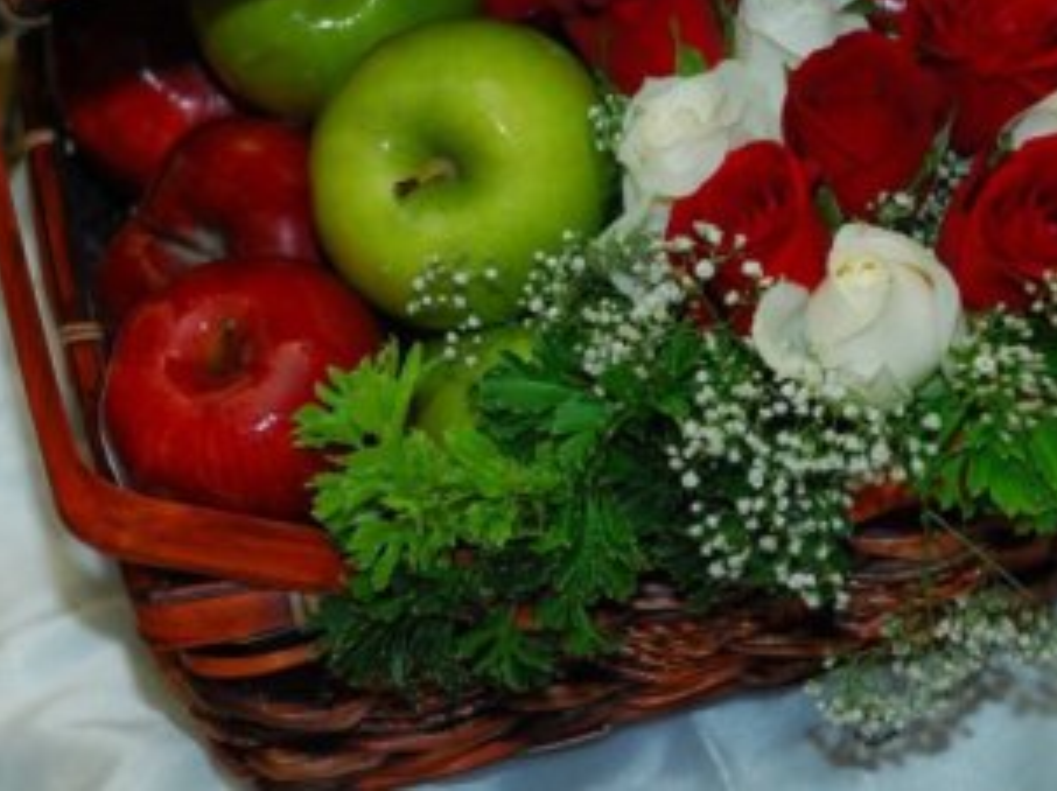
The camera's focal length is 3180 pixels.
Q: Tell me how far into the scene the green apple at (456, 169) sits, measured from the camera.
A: approx. 34.4 in
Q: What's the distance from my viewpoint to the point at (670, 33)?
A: approx. 33.6 in
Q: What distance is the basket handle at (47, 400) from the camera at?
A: approx. 32.4 in
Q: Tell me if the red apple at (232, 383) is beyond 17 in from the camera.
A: yep
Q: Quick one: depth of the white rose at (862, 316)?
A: approx. 30.2 in
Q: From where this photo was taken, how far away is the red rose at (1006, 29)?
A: approx. 31.8 in
